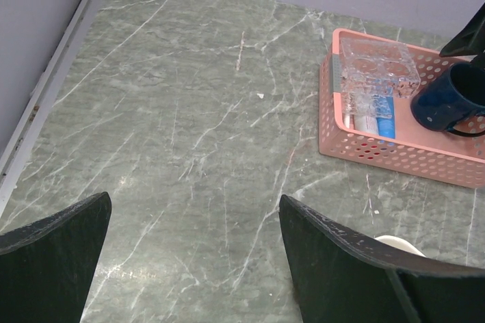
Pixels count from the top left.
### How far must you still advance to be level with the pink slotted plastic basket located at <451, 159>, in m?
0.190m

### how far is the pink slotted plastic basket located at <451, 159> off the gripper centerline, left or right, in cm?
35.0cm right

